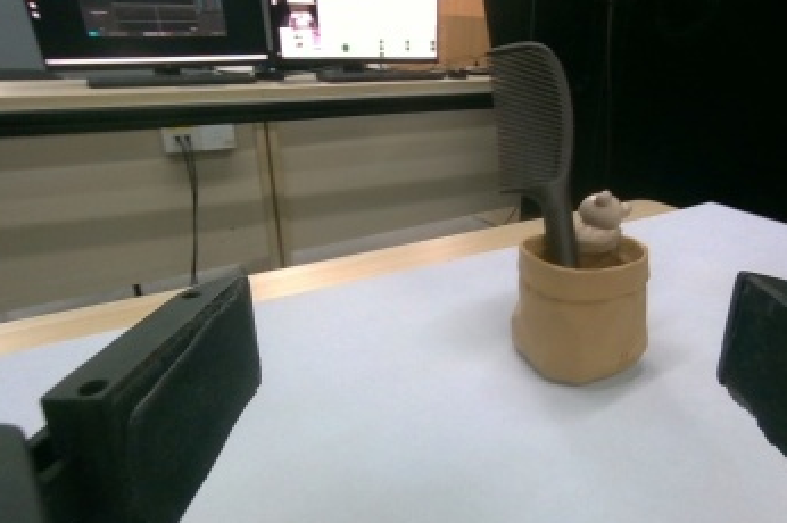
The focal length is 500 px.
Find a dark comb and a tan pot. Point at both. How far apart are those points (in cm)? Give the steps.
Dark comb: at (535, 135), depth ≈ 31.8 cm
Tan pot: at (581, 310), depth ≈ 27.5 cm
Offset across the image ≈ 11.0 cm
Depth offset = 31.8 − 27.5 = 4.3 cm
Total distance = √(offset across the image² + depth offset²) = √(11.0² + 4.3²) = 11.8 cm
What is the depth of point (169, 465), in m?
0.065
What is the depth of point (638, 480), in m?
0.235
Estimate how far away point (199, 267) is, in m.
1.397
